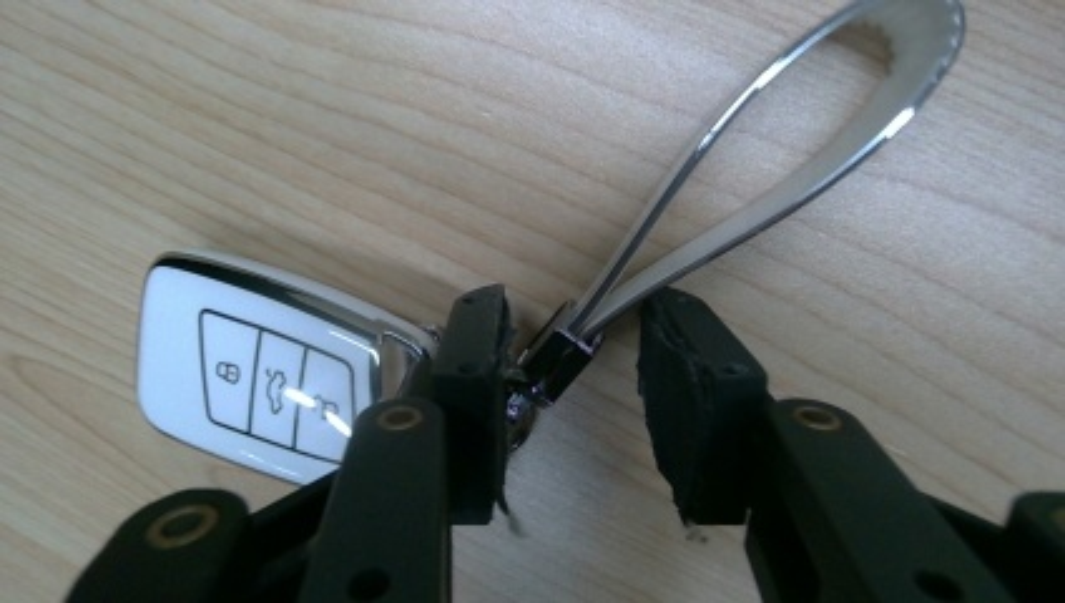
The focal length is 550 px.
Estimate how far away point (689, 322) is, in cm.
8.0
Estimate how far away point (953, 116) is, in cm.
9.4
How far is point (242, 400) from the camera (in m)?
0.105
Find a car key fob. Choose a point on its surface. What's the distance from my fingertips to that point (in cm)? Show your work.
Where the fingertips would meet: at (574, 332), depth ~ 11.2 cm
Car key fob: at (272, 355), depth ~ 10.2 cm
Ahead = object depth - fingertip depth = 10.2 - 11.2 = -1.0 cm
Right of the fingertips ~ -5.7 cm
Down from the fingertips ~ 0.4 cm
Total distance = sqrt(ahead**2 + right**2 + down**2) = sqrt((-1.0)**2 + (-5.7)**2 + 0.4**2) = 5.8 cm
